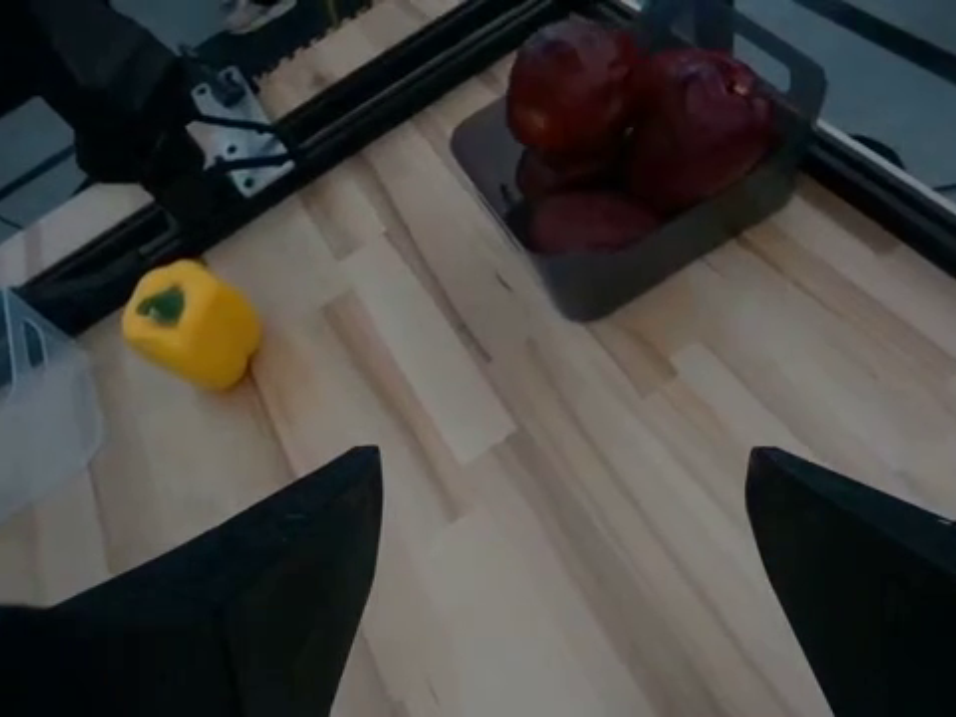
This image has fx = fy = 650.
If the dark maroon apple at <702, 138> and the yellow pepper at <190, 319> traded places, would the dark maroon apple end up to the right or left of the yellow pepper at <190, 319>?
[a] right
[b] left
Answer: [b]
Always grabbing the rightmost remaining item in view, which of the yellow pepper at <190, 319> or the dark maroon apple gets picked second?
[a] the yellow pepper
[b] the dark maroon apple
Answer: [a]
